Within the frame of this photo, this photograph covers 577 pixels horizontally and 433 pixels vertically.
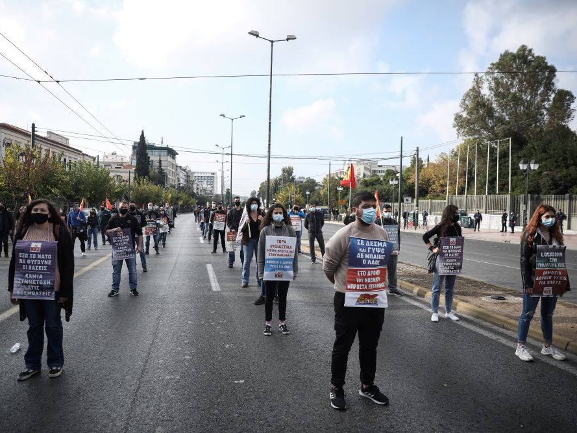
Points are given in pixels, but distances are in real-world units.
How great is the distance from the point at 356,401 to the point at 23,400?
9.45 feet

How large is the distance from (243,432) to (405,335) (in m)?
3.30

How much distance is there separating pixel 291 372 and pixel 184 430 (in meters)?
1.46

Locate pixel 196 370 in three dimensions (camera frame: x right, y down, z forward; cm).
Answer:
(-94, 159, 454)

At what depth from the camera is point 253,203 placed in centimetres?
953

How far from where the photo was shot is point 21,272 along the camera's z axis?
433 cm

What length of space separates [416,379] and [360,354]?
2.74ft

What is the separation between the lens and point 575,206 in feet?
110

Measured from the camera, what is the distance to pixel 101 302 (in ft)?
25.2

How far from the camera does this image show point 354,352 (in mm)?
5319

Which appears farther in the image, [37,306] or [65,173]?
[65,173]

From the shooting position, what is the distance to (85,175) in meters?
41.1

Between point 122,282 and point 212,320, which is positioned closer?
point 212,320

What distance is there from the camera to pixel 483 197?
43.0 meters

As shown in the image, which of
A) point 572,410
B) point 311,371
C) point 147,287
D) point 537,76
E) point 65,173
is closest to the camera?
point 572,410

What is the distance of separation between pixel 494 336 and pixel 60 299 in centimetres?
538

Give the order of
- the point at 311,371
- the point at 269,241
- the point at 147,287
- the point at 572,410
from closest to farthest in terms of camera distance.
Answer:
the point at 572,410, the point at 311,371, the point at 269,241, the point at 147,287

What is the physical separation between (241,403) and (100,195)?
4283cm

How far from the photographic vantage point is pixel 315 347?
538 centimetres

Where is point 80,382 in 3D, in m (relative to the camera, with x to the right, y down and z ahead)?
(-1.99, 1.58, 4.18)

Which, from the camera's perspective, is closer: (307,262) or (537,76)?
(307,262)

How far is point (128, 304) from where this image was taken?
752cm

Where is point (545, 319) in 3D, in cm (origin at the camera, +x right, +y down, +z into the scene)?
(296, 118, 516)
